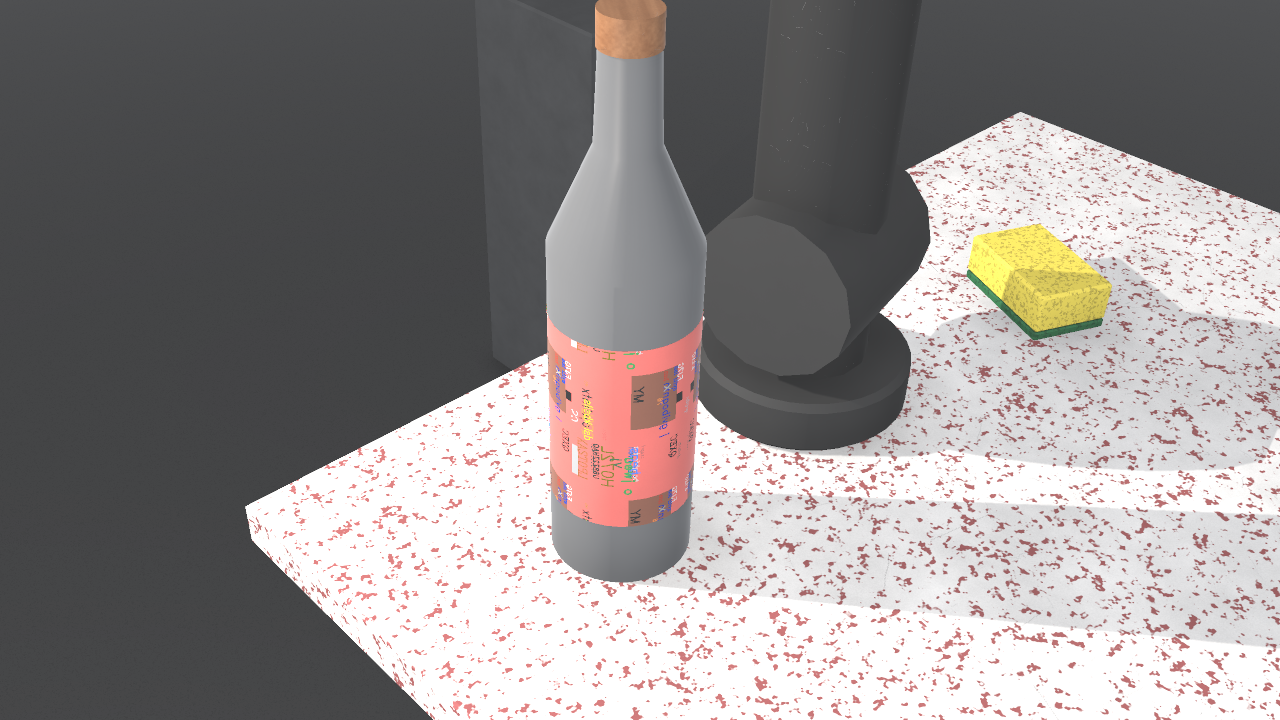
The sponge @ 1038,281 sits 90 centimeters from the camera.
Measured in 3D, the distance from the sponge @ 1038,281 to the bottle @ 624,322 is 39 centimeters.
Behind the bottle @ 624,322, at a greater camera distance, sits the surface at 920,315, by 31 centimeters.
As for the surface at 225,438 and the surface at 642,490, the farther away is the surface at 225,438.
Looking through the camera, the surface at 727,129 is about 318 centimeters away.
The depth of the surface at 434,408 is 230 centimeters.
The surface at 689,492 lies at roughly 71 centimeters from the camera.
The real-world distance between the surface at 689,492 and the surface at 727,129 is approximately 256 centimeters.
